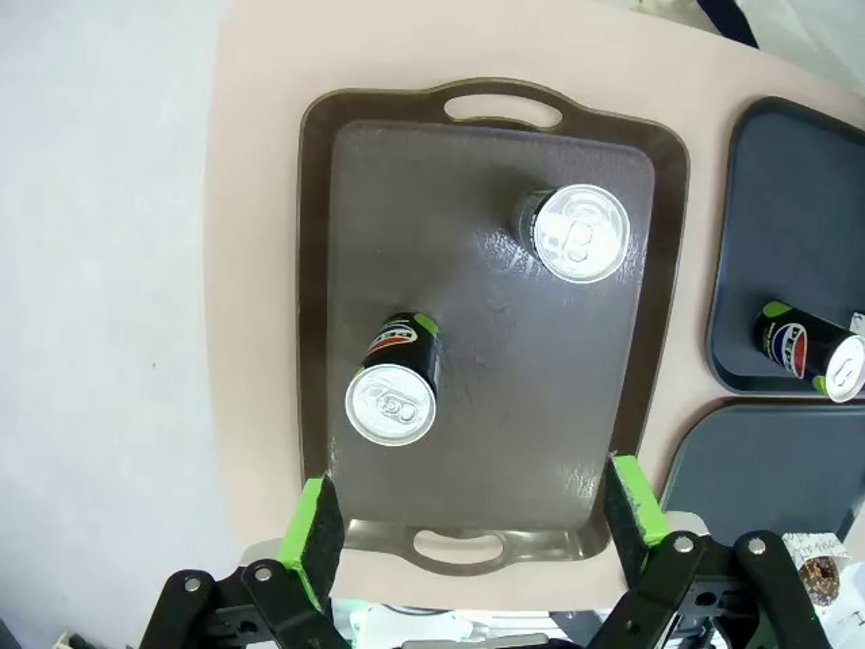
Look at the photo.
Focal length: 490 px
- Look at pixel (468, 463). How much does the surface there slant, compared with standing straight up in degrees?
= 90
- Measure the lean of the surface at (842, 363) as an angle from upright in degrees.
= 88
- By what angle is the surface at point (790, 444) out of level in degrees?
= 0
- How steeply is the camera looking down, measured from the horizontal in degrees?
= 74
